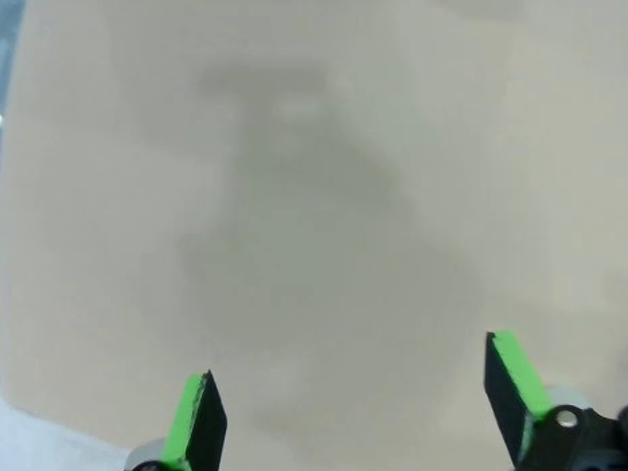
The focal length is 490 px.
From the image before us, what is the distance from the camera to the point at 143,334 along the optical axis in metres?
0.358

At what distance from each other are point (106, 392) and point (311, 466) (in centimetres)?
19.0

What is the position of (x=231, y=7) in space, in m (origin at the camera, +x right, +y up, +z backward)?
(-0.051, 0.148, -0.291)

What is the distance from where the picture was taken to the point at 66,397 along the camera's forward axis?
379mm

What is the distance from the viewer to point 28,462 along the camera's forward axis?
1.537 metres

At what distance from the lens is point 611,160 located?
32.3cm

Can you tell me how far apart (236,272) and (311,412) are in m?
0.135

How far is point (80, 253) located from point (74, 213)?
32 mm

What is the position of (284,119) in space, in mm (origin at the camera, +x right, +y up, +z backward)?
(-19, 76, -313)

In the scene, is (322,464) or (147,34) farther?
(322,464)

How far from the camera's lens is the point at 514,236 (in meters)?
0.339

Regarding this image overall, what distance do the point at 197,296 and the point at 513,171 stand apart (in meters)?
0.245

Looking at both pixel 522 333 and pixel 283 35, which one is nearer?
pixel 283 35

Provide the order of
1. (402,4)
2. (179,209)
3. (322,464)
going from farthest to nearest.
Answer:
(322,464), (179,209), (402,4)

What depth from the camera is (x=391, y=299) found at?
1.153ft

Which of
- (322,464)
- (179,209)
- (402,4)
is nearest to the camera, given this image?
(402,4)

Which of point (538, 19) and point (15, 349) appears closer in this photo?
point (538, 19)

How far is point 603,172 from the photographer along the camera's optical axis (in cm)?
32.6

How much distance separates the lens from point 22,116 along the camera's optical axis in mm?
306

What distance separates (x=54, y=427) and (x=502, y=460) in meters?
1.607

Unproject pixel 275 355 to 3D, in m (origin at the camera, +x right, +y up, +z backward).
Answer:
(-0.029, -0.092, -0.364)

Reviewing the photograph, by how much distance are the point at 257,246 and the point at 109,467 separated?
1.613m

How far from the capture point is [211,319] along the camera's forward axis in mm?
354
